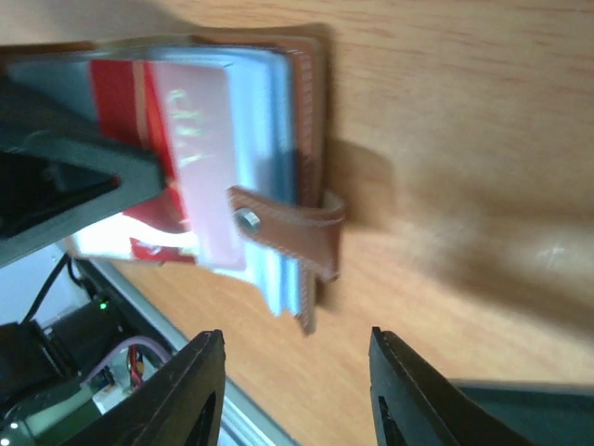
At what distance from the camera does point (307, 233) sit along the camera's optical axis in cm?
9.9

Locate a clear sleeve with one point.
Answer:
[274,111]

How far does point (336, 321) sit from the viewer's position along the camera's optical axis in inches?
5.69

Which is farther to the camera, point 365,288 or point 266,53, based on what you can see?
point 365,288

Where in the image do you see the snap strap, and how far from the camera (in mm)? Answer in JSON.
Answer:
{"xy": [288, 228], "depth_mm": 103}

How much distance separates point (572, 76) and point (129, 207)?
0.139 m

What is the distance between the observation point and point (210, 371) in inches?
3.31

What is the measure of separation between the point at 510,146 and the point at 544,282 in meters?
0.033

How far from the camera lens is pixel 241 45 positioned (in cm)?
10.6

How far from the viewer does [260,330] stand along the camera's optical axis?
0.646 feet

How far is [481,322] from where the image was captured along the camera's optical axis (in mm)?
98

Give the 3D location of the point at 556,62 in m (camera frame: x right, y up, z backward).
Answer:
(0.046, 0.027, -0.063)

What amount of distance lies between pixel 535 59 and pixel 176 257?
0.144m

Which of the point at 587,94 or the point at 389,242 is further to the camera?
the point at 389,242

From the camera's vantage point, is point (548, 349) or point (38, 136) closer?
point (548, 349)

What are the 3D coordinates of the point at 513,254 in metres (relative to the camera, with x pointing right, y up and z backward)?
(0.051, -0.008, -0.083)

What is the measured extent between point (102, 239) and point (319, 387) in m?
0.126

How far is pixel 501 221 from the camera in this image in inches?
3.22

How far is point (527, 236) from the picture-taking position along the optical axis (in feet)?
0.261
